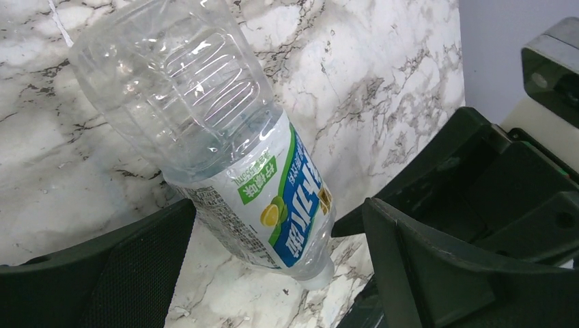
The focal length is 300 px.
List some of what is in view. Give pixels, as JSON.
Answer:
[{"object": "clear plastic bottle", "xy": [226, 157]}]

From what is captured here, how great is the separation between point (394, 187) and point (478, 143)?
58 mm

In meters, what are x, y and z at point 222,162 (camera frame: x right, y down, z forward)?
(-0.032, -0.002, 0.135)

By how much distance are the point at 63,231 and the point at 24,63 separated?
7.5cm

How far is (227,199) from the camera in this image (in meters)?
0.136

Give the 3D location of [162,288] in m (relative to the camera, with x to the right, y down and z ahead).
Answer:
(-0.050, 0.046, 0.113)

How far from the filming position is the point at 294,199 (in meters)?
0.154

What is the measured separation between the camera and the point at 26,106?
0.411 feet

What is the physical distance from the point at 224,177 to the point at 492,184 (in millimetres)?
160

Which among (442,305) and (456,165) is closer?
(442,305)

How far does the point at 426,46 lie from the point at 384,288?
1.315 ft

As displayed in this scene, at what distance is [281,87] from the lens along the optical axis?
0.747 feet

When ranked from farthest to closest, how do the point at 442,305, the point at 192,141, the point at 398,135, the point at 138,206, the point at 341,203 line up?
the point at 398,135, the point at 341,203, the point at 138,206, the point at 192,141, the point at 442,305

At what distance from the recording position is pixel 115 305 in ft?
0.271

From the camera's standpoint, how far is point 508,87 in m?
0.548

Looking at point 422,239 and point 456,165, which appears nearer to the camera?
point 422,239

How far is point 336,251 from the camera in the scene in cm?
29.8

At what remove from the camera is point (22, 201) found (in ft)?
0.416
